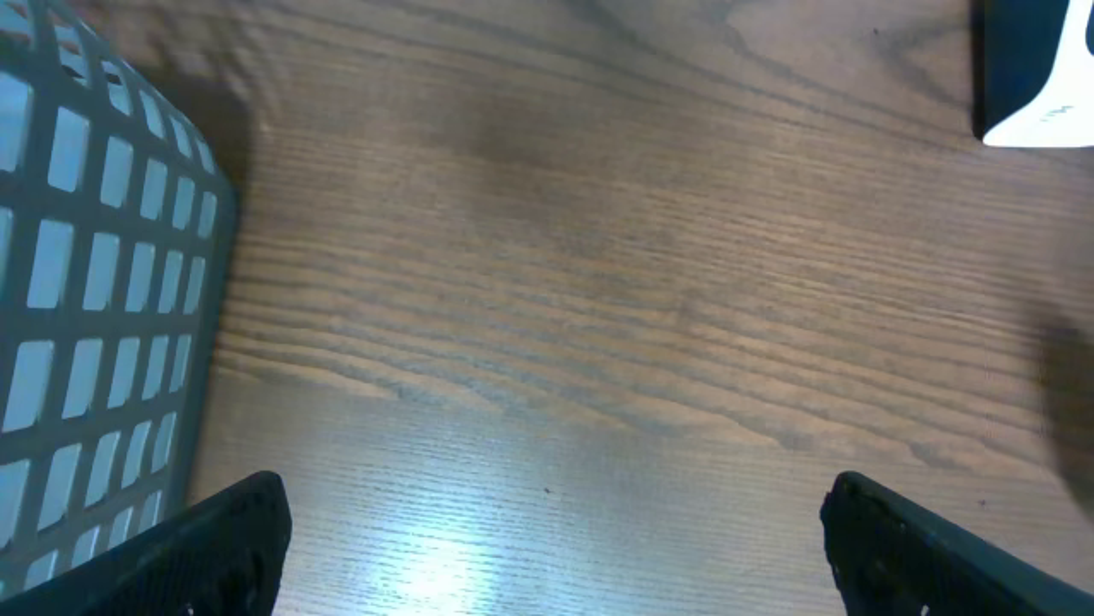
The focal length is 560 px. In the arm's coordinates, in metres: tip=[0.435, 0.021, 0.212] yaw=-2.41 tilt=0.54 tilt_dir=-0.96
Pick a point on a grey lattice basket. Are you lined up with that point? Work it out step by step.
Grey lattice basket: at (115, 194)
Where the gripper would land: (518, 400)
Error right in the image ~ -0.143 m
Error up in the image ~ 0.079 m
Image right, in the arm's axes = (cos(yaw), sin(yaw)) = (cos(-2.41), sin(-2.41)) = (-0.744, -0.668)
Image up, in the arm's axes = (-sin(yaw), cos(yaw)) = (0.668, -0.744)
Move = error right * image right + error up * image up = -0.143 * (-0.744, -0.668) + 0.079 * (0.668, -0.744) = (0.159, 0.037) m
Goal = tip + move = (0.435, 0.021) + (0.159, 0.037) = (0.594, 0.058) m
Length of the move = sqrt(0.159**2 + 0.037**2) = 0.163 m
Lined up (within 0.02 m)? 0.163 >= 0.02, so no
